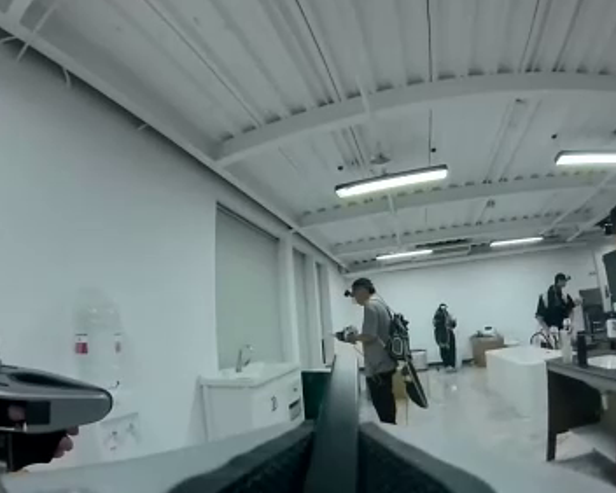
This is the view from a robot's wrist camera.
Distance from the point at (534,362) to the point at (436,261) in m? 3.35
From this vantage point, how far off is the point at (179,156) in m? 2.37
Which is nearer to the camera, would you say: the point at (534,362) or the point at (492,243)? point at (534,362)
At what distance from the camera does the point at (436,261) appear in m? 5.22
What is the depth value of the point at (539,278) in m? 4.36
